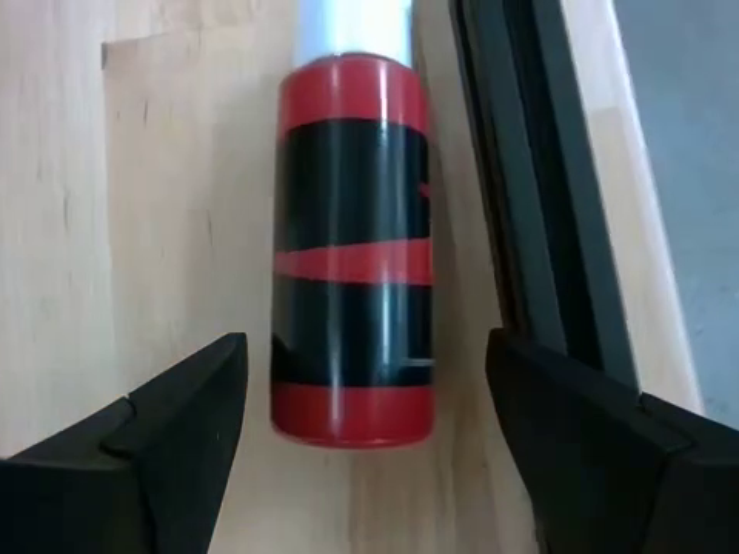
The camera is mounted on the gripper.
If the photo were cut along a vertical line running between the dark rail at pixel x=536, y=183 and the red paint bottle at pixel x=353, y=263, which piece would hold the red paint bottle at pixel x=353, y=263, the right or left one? Left
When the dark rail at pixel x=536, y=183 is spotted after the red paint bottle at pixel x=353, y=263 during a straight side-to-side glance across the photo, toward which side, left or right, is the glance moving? Right
